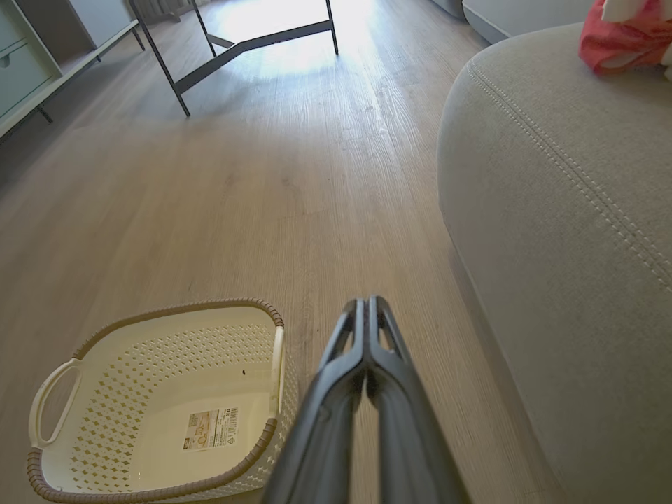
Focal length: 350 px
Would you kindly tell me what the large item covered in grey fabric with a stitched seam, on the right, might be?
A sofa or padded seat
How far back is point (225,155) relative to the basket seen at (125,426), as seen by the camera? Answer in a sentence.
The distance from the camera to point (225,155) exceeds that to the basket seen at (125,426) by 583 millimetres.
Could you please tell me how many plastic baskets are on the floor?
One basket
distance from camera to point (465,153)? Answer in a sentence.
Point (465,153) appears at a camera distance of 400 millimetres.
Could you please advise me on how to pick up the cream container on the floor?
Grip it firmly by a handle or its rim and lift it gently, keeping it level.
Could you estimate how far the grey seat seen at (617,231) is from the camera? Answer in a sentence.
The grey seat seen at (617,231) is at a depth of 201 millimetres.
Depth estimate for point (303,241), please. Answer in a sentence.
As far as I can tell, point (303,241) is 757 millimetres from the camera.
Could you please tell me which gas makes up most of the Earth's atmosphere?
Nitrogen
